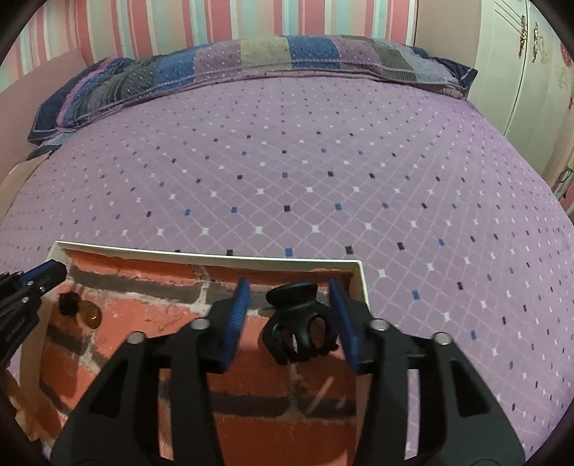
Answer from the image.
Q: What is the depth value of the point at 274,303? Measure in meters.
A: 0.128 meters
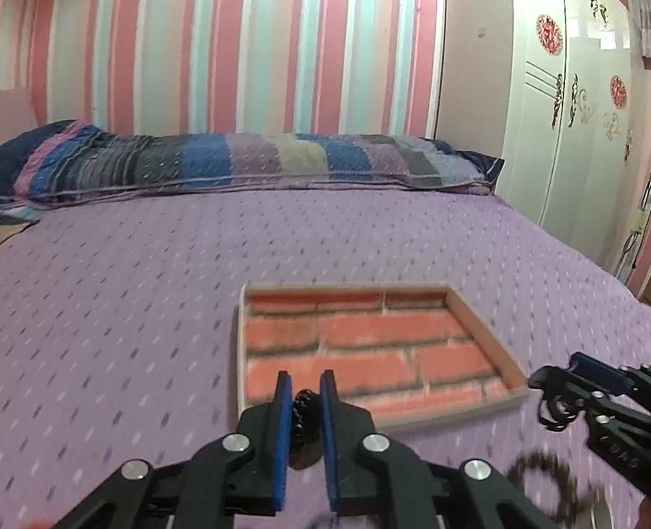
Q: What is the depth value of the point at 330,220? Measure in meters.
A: 0.841 meters
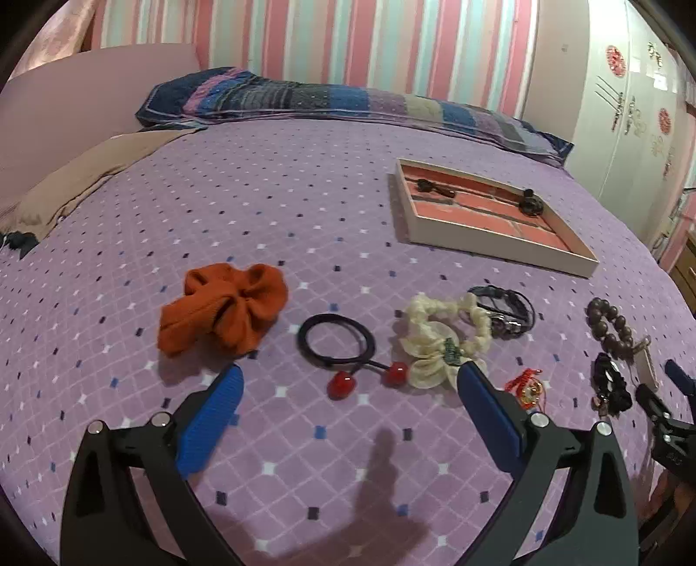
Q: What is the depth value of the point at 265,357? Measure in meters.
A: 0.175 meters
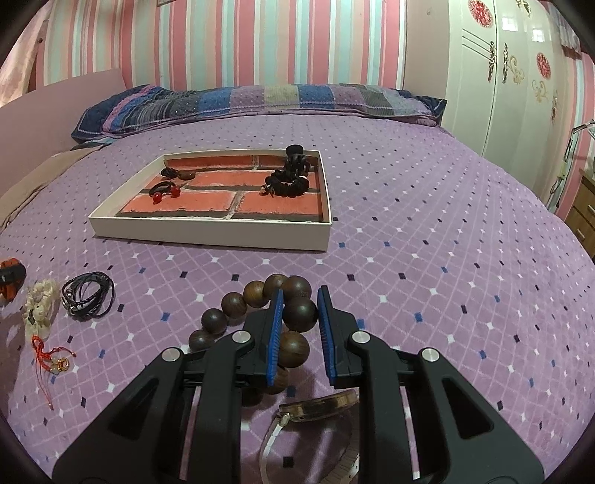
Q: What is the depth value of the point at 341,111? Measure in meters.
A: 0.963 meters
